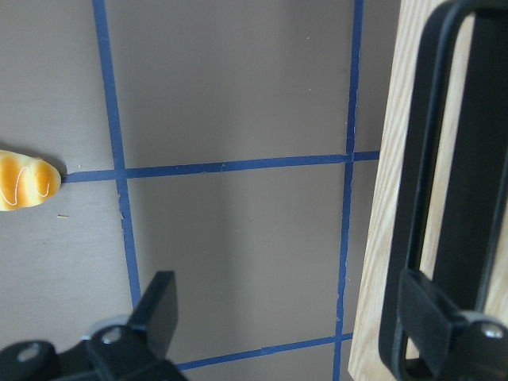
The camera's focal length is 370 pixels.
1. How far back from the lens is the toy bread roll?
About 12.4 inches
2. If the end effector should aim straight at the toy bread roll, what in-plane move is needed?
Left by 8.4 inches, up by 0.5 inches
